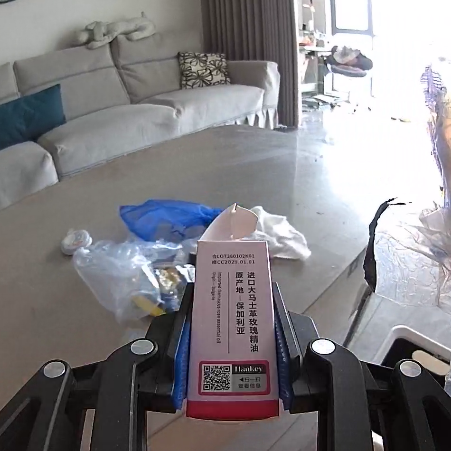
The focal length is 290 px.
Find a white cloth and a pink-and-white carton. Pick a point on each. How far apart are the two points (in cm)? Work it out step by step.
White cloth: pixel (284, 240), depth ≈ 40.4 cm
Pink-and-white carton: pixel (231, 358), depth ≈ 8.2 cm
Gap in the image plane ≈ 7.8 cm
Depth gap = 40.4 − 8.2 = 32.2 cm
Straight-line distance = √(gap in the image plane² + depth gap²) = √(7.8² + 32.2²) = 33.1 cm
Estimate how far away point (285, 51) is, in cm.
198.5
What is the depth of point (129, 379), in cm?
6.3
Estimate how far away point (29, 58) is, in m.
1.370
